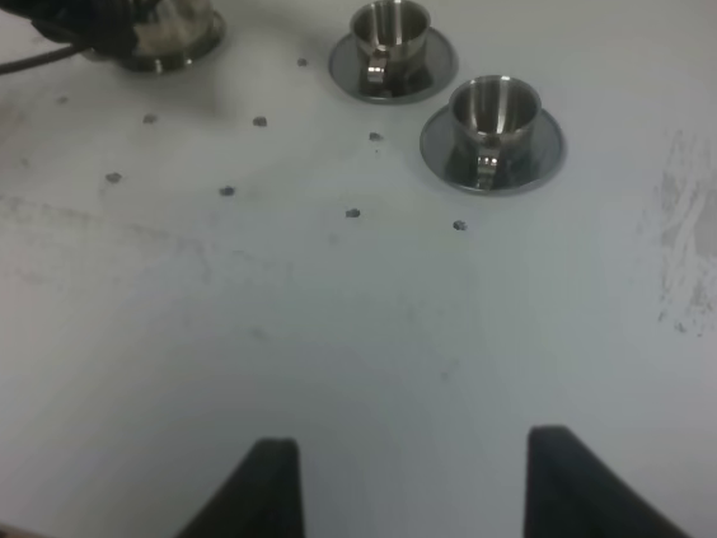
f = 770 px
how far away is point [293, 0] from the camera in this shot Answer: 26.0 inches
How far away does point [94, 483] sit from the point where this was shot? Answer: 15.3 inches
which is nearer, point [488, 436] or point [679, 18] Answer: point [488, 436]
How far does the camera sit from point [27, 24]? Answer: 26.5 inches
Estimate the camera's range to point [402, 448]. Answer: 15.1 inches
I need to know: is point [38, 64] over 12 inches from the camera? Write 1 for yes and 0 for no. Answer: 1
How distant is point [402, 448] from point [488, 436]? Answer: 1.7 inches
